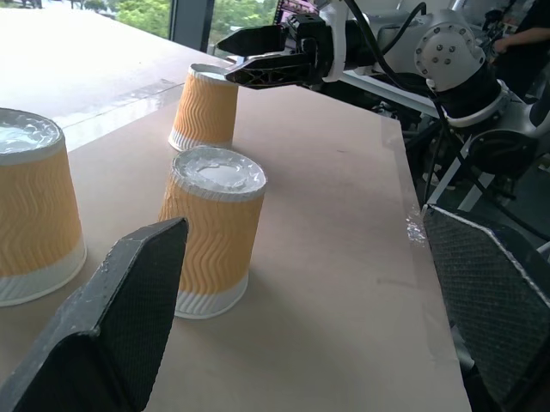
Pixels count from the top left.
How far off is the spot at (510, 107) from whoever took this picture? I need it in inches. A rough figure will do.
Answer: About 14 inches from the camera.
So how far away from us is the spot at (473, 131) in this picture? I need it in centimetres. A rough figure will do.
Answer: I'd say 37 centimetres.
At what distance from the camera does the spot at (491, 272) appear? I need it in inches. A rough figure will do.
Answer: The camera is 3 inches from the spot at (491, 272).
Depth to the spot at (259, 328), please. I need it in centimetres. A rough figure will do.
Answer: Approximately 21 centimetres.
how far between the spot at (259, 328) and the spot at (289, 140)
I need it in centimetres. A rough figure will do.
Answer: Looks like 32 centimetres.
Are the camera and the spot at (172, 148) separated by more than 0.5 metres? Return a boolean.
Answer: false
